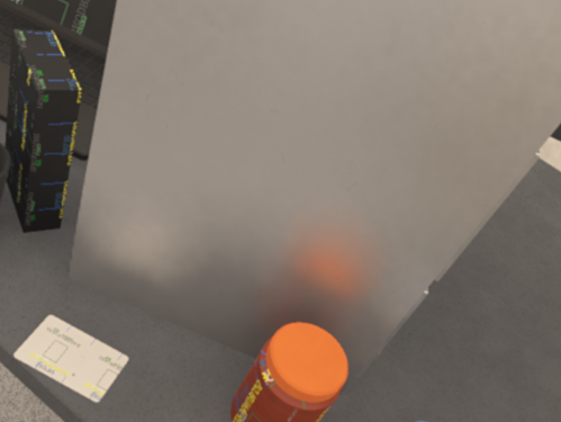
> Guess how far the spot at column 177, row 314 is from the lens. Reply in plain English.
About 60.2 cm from the camera.
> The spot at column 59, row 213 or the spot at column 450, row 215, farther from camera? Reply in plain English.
The farther one is the spot at column 59, row 213.
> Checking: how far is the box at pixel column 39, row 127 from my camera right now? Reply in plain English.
The box at pixel column 39, row 127 sits about 54.0 cm away.
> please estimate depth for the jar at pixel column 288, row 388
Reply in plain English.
Maybe 47.9 cm.
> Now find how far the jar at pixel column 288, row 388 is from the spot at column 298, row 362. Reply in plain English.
2.3 cm
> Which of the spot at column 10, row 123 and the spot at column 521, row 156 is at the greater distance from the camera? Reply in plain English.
The spot at column 10, row 123 is the farther one.
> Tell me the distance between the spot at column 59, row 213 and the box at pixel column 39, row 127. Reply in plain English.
Best guess: 11.7 cm.
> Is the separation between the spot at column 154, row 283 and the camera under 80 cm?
Yes.
